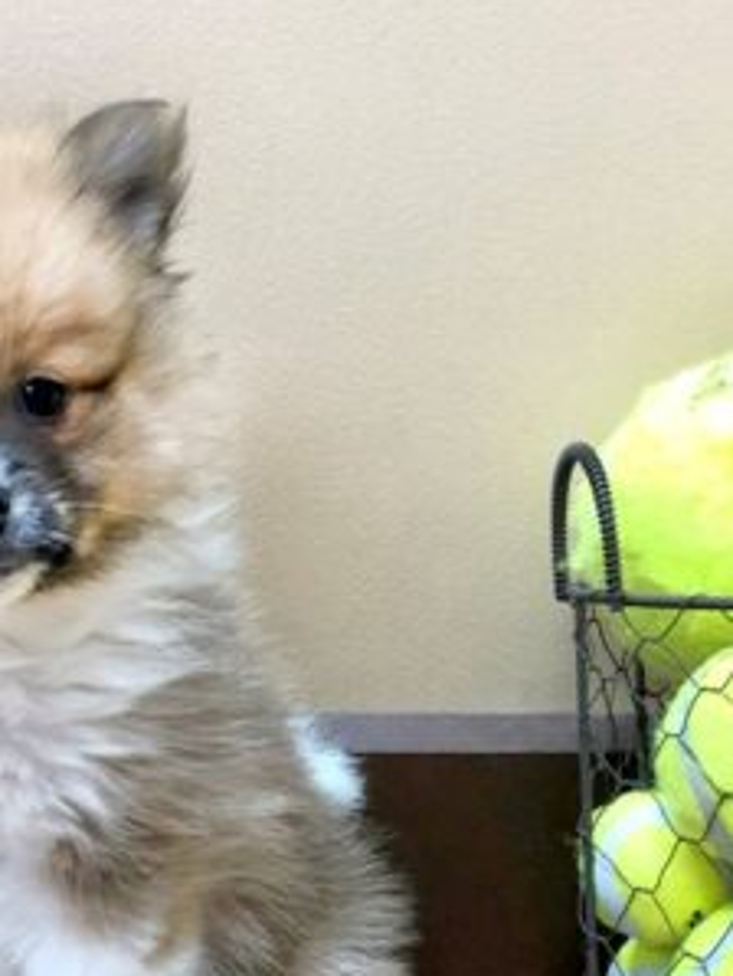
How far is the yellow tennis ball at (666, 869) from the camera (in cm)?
52.0
